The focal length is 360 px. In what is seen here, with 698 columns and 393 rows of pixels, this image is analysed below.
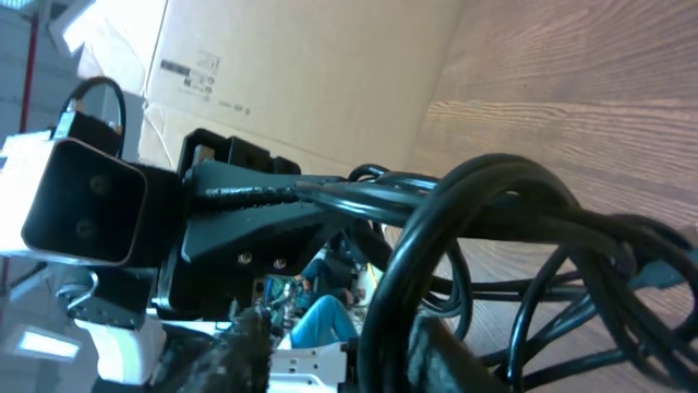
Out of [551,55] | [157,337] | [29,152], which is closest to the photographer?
[29,152]

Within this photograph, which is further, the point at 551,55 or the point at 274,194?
the point at 551,55

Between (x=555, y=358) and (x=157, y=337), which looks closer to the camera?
(x=555, y=358)

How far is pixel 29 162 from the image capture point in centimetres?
12.3

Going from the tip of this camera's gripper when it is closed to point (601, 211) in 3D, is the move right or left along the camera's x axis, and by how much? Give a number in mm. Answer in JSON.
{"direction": "right", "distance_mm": 252}

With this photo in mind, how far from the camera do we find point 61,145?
0.406ft

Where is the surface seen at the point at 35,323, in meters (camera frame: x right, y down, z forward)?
(-2.714, 1.128, 3.066)

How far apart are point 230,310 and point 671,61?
1.387 feet

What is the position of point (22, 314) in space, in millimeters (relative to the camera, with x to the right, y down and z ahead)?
(-2795, 1040, 3032)

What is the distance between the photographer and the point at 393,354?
8.1 centimetres

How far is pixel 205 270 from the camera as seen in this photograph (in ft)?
0.540

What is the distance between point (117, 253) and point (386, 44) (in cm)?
87.5

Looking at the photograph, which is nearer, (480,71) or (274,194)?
(274,194)

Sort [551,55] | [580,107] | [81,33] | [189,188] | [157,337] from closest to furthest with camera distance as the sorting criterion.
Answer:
[189,188] < [157,337] < [580,107] < [551,55] < [81,33]

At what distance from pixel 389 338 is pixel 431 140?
30.93 inches

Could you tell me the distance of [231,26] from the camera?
854 millimetres

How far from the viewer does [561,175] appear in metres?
0.411

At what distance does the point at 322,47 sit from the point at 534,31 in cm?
50.2

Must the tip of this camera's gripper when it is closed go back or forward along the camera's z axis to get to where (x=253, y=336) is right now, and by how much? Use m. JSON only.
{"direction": "back", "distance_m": 0.020}

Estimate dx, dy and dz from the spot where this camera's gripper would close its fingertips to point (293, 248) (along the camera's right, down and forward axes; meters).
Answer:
(-0.026, -0.008, 0.081)

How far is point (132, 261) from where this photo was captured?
0.499 feet

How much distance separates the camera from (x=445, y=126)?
0.771 meters

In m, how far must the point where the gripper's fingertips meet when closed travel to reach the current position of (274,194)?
0.071

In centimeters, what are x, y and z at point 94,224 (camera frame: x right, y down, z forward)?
(-9.6, 1.1, 13.4)

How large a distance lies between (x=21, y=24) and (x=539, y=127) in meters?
3.669

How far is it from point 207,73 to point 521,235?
3.022ft

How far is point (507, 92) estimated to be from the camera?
571 mm
